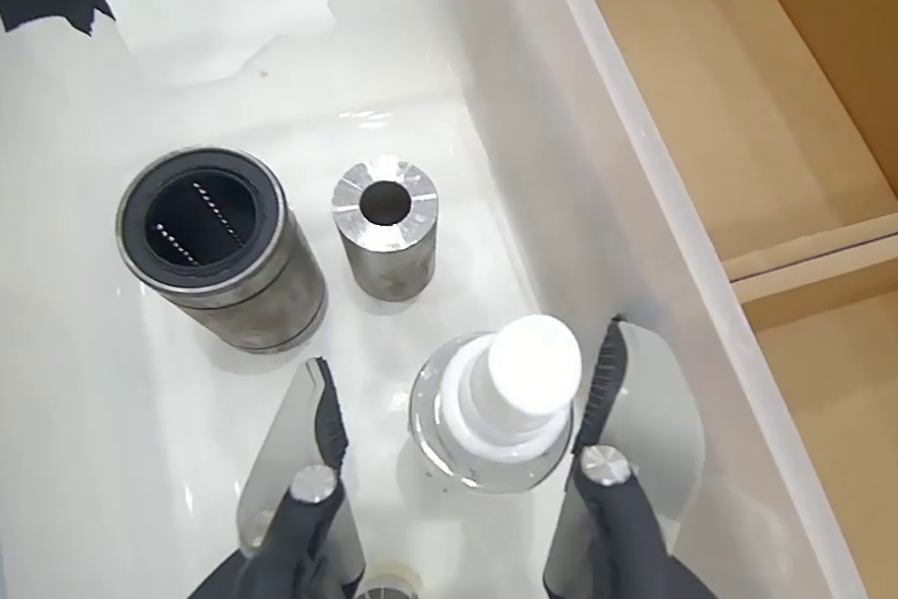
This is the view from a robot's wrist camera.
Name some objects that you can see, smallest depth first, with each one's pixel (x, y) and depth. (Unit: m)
- metal cylinder: [214, 232]; 0.172 m
- metal cylinder: [386, 208]; 0.178 m

